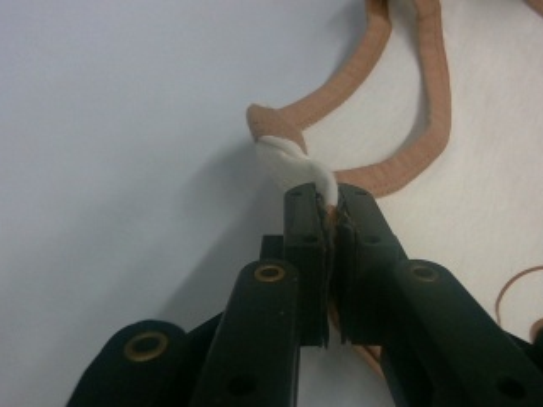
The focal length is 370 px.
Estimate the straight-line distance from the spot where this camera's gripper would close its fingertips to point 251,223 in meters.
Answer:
0.033

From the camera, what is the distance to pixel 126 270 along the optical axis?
0.128 metres

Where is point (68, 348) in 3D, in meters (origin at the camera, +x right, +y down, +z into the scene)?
(-0.063, 0.045, 0.117)

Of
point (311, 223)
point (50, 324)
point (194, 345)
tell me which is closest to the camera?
point (194, 345)

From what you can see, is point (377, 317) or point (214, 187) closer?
point (377, 317)

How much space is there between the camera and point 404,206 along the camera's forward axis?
143 millimetres

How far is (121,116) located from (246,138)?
0.171ft

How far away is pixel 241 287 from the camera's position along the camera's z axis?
70 millimetres

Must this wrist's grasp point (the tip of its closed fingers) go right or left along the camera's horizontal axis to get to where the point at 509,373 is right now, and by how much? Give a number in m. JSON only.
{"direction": "right", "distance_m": 0.017}

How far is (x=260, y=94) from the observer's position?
0.532 ft

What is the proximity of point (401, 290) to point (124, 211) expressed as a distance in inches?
4.12

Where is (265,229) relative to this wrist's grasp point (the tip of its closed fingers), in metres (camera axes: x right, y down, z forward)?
(-0.018, 0.002, 0.023)

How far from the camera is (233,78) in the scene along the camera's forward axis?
0.165 meters

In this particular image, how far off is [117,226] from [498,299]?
14.0 cm

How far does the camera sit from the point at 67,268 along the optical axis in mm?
127

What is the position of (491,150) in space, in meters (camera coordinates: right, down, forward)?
(0.096, -0.023, 0.156)

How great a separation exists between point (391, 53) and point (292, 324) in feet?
0.518

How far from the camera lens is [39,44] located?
0.167m

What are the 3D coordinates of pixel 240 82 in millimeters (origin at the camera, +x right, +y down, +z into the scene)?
(-14, -54, 164)

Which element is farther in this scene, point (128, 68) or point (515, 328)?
point (128, 68)

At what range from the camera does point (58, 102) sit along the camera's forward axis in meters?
0.155

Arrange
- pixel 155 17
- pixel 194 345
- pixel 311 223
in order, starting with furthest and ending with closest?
1. pixel 155 17
2. pixel 311 223
3. pixel 194 345

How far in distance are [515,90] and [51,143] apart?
0.678 ft

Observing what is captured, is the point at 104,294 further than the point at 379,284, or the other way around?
the point at 104,294

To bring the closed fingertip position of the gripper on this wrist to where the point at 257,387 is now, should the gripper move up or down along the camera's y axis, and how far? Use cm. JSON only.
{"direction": "down", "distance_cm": 1.7}

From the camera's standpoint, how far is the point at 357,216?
9.1 cm

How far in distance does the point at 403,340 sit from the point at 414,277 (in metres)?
0.012
